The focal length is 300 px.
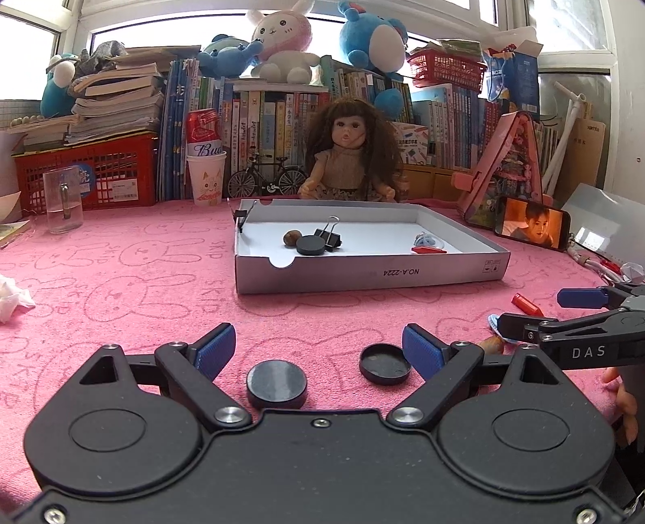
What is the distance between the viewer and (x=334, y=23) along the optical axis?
64.7 centimetres

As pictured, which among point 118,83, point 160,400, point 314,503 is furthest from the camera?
point 118,83

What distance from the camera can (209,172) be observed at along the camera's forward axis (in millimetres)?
509

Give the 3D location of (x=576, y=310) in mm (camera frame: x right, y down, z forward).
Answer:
(292, 58, 254)

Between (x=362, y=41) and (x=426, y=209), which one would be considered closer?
(x=426, y=209)

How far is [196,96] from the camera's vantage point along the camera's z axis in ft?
1.671

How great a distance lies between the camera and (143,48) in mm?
435

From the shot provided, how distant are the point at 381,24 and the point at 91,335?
2.663 ft

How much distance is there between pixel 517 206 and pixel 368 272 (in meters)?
0.412

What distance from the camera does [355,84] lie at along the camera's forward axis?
63.1 cm

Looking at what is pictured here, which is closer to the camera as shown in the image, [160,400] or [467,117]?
[160,400]

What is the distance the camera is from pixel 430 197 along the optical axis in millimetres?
701

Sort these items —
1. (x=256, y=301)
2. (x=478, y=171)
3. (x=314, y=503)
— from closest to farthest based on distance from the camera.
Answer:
(x=314, y=503), (x=256, y=301), (x=478, y=171)

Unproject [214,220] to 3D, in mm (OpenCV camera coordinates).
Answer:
(-171, -65, 454)

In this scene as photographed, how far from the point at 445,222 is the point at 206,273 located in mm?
349

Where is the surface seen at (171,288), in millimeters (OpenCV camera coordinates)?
(-136, 25, 249)

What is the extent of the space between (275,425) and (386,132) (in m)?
0.564

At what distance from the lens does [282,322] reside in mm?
223

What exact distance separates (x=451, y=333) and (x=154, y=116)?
1.996 feet

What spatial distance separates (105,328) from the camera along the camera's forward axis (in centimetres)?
18.2

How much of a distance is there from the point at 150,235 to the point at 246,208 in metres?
0.148

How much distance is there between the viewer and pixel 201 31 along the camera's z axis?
60.0 cm

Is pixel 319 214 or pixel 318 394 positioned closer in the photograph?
pixel 318 394
